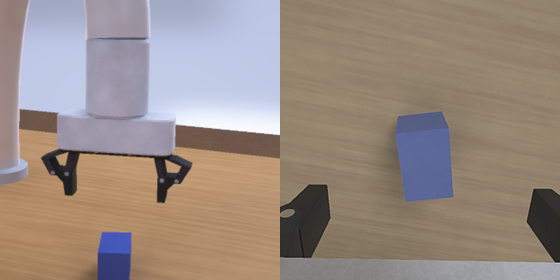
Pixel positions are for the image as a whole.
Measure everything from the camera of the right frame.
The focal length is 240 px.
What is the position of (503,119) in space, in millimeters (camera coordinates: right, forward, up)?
(62, 185, 16)

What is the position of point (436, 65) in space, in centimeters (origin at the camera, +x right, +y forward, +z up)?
(1.1, 16.8, 5.1)

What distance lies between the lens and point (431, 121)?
0.533ft

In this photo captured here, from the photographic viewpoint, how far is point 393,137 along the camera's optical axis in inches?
7.39

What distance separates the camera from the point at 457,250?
0.235m

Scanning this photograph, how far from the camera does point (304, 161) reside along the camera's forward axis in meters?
0.193

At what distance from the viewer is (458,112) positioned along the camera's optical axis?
7.17 inches

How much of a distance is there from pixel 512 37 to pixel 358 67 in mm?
106

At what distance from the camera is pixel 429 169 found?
15.8 cm

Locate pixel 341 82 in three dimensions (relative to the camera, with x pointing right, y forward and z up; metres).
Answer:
(-0.056, 0.170, 0.041)

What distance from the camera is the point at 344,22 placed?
155mm

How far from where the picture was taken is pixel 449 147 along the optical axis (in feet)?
0.501

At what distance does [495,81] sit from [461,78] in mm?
24

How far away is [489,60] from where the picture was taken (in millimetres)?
169

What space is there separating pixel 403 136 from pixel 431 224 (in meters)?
0.109

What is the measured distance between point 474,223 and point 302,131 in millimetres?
165
